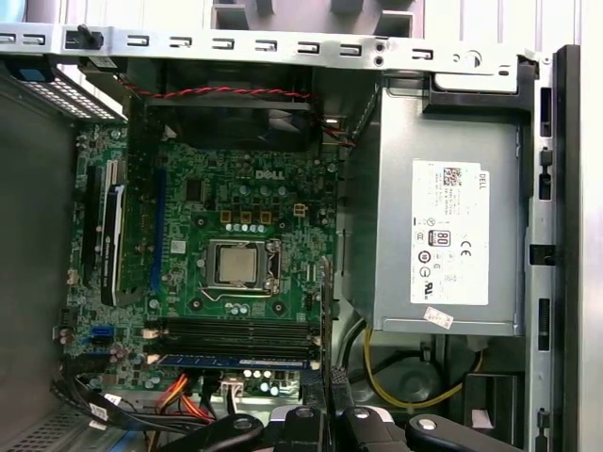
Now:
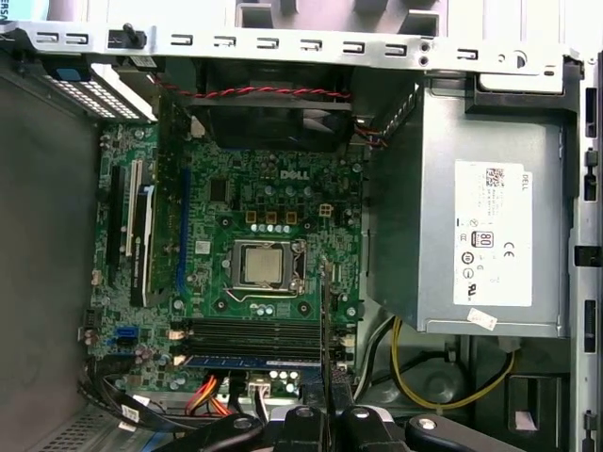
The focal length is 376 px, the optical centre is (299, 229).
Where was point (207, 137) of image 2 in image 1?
[178, 137]
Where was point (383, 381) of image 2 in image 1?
[358, 381]
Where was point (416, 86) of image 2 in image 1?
[376, 85]
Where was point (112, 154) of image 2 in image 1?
[89, 155]
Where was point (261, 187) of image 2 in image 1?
[236, 187]
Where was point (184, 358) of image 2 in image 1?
[158, 357]
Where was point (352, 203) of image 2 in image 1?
[327, 203]
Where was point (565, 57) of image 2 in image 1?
[520, 57]
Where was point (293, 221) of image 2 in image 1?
[267, 221]
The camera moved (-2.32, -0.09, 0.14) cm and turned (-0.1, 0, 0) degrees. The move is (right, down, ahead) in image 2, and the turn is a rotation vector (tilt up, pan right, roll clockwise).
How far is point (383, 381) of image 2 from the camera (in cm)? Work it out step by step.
Match in image 1: (358, 381)
Lens distortion: small
Without the rotation = (358, 381) rotated by (0.1, 0, 0) degrees = (358, 380)
Disparity in x = 358 - 383 = -25 px
Pixels from centre = 358 - 299 = 59 px
Depth = (focal length * move right - pixels from centre * move ahead) / disparity = (376 * (-2.32) - 59 * 0.14) / (-25) = (-872.32 - 8.26) / (-25) = -880.58 / (-25) = 35.2 cm
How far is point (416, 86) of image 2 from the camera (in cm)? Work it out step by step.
Match in image 1: (376, 85)
Lens distortion: small
Without the rotation = (376, 85) rotated by (0.1, 0, 0) degrees = (376, 84)
Disparity in x = 376 - 416 = -40 px
Pixels from centre = 376 - 299 = 77 px
Depth = (focal length * move right - pixels from centre * move ahead) / disparity = (376 * (-2.32) - 77 * 0.14) / (-40) = (-872.32 - 10.78) / (-40) = -883.1 / (-40) = 22.1 cm
